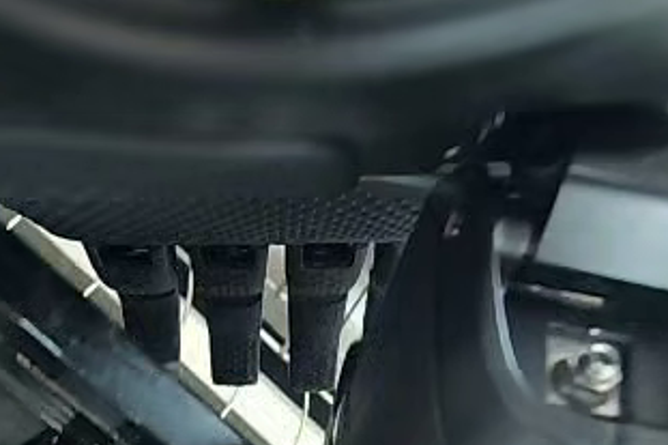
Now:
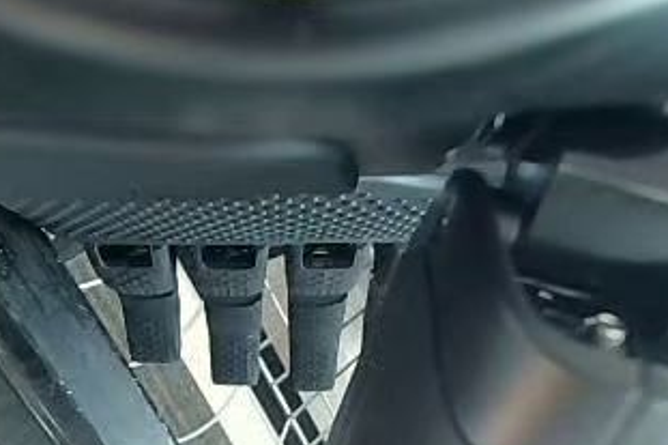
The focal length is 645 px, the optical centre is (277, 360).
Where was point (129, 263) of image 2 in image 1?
on the gripper
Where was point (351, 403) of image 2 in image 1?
on the gripper
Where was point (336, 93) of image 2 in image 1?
on the gripper
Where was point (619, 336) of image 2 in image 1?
on the gripper
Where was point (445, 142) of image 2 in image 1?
on the gripper
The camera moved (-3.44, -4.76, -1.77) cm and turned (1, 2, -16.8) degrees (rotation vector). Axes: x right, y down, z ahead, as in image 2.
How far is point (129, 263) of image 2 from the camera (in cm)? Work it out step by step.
In image 1: it moves with the camera, so can't triangulate
Estimated depth ≈ 13.5 cm
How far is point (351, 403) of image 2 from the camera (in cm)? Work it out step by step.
In image 1: it moves with the camera, so can't triangulate
Estimated depth ≈ 7.0 cm
